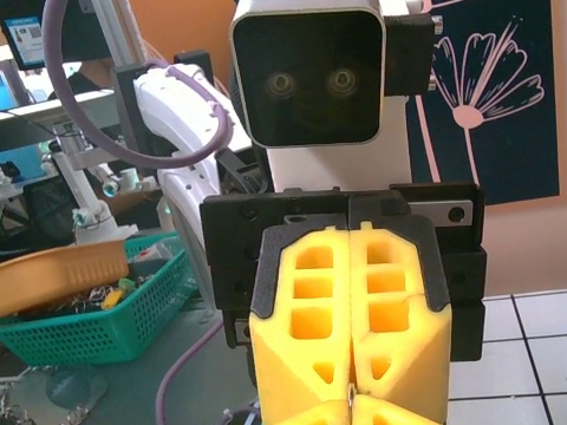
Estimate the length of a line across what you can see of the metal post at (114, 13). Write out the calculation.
Physical size ≈ 4.6 cm
Endpoints: (99, 19), (130, 8)
Size in pixels = √((130 - 99)² + (19 - 8)²) = 33 px
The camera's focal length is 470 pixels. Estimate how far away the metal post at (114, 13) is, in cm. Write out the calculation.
Distance = focal length · physical size / size in pixels = 470 · 4.6 / 33 = 65.5 cm
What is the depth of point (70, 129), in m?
0.83
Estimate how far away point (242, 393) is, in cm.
58.7
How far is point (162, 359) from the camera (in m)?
0.71
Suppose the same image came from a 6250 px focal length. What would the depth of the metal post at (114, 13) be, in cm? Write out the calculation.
Distance = focal length · physical size / size in pixels = 6250 · 4.6 / 33 = 871.2 cm
